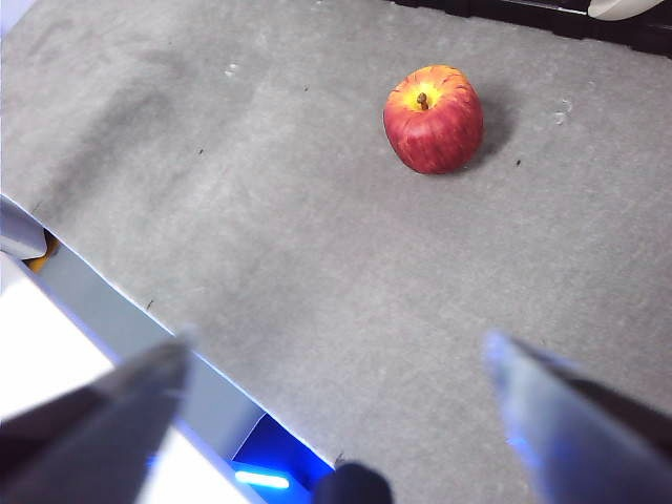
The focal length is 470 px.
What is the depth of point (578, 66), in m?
0.369
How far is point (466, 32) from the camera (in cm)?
41.8
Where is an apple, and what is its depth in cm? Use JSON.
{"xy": [433, 116], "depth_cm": 31.9}
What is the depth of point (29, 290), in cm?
48.8
